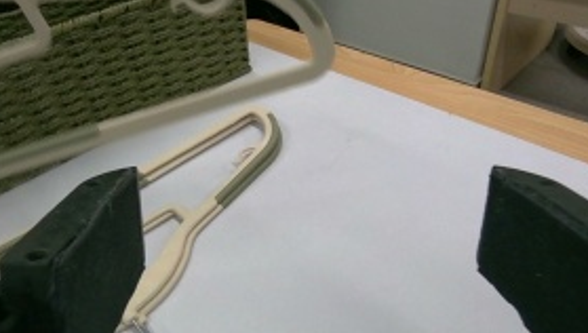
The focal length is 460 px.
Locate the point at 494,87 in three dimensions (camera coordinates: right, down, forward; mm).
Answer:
(675, -267, 1579)

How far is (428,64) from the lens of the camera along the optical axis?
1.62 m

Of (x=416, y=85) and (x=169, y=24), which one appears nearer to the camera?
(x=169, y=24)

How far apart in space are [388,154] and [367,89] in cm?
11.6

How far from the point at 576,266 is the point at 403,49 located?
5.475 ft

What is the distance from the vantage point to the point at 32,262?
0.208 ft

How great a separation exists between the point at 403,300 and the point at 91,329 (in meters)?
0.24

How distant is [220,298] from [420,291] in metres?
0.13

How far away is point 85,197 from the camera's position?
83mm

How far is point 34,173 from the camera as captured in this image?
0.40 m

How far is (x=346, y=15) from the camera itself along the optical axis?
172.8 centimetres

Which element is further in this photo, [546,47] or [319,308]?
[546,47]

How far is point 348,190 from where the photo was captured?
370 mm

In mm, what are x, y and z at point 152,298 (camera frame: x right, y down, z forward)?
(-91, 85, 292)

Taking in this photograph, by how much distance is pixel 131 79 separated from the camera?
0.43m

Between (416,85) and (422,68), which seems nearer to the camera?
(416,85)

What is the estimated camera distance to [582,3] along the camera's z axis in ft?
4.12

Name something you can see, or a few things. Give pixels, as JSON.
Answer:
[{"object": "flat hanger", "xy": [194, 216]}]
